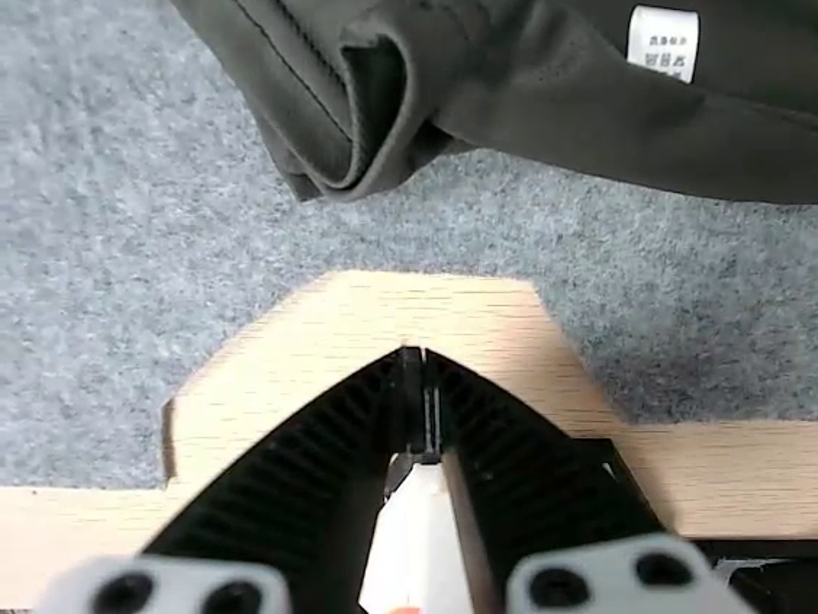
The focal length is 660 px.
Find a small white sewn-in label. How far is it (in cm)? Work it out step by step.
Position in the image: (662, 34)
Edge pixels: (628, 39), (697, 48)
Apparent span = sqrt((697 - 628)^2 + (48 - 39)^2) = 70 px
Actual span: about 1.8 cm
Depth = focal length * actual span / apparent span = 660 * 1.8 / 70 = 17.0 cm
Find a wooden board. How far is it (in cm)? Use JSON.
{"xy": [727, 479], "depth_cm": 22.5}
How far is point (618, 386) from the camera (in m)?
0.21
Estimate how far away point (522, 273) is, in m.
0.19
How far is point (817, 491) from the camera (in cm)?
22.8
